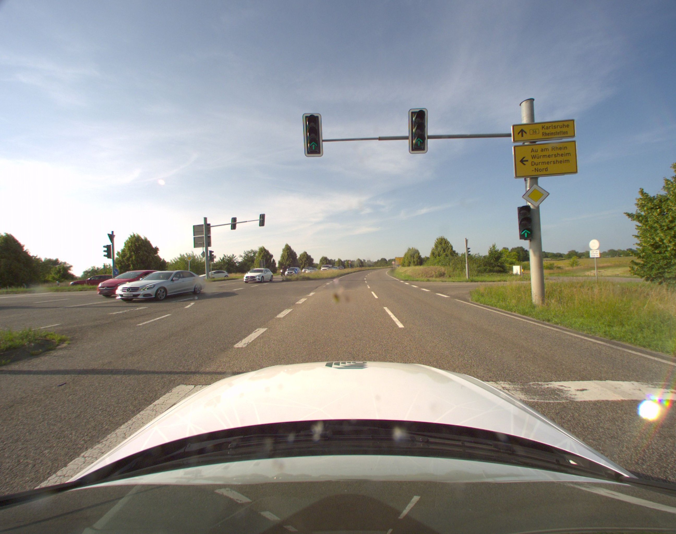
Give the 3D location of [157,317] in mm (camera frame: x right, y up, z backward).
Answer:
(-5786, -1621, -7911)

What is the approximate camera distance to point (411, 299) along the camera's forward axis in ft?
37.5

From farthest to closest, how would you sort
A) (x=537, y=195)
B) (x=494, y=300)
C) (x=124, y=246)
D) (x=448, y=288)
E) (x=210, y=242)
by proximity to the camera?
(x=124, y=246), (x=210, y=242), (x=448, y=288), (x=494, y=300), (x=537, y=195)

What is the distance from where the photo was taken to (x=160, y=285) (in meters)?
12.4

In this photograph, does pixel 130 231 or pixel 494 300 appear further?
pixel 130 231

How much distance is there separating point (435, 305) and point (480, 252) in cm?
2562

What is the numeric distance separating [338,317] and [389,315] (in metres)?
1.63

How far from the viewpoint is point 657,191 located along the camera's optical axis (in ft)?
38.2

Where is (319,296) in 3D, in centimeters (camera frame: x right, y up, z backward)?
(-121, -159, -1297)

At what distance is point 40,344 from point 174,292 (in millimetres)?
9020

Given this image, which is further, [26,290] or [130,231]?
[130,231]

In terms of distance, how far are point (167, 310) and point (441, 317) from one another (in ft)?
31.3

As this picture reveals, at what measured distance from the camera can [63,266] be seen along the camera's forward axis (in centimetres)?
5669

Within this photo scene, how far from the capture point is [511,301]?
368 inches

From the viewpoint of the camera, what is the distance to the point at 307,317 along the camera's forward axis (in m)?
7.69

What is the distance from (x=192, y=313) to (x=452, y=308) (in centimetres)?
907

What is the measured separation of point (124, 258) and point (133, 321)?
39081 millimetres

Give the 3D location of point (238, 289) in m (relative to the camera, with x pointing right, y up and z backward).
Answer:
(-7.53, -1.71, -18.24)

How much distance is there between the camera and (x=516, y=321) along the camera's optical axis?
6971 millimetres

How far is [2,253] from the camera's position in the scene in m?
33.2

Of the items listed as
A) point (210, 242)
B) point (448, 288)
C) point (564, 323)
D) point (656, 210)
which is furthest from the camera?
point (210, 242)

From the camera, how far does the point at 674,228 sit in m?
10.6

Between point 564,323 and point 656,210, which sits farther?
point 656,210
